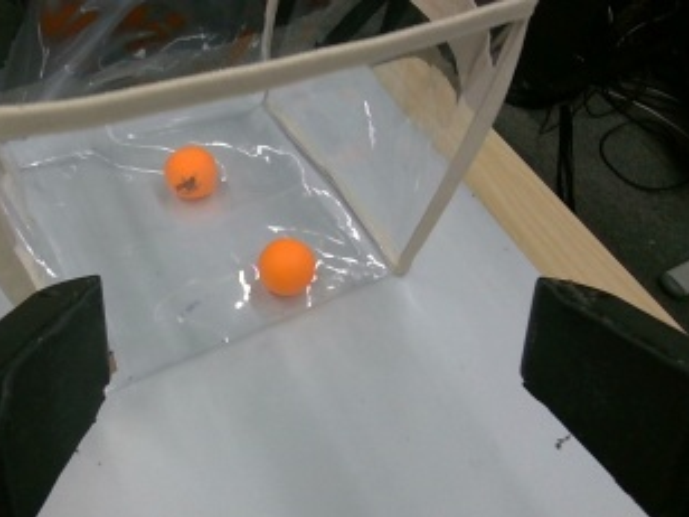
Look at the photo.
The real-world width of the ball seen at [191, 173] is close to 43 millimetres.
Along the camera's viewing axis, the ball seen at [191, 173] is 386 millimetres out.
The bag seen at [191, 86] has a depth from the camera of 148 millimetres.
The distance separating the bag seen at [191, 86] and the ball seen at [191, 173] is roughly 242 millimetres.
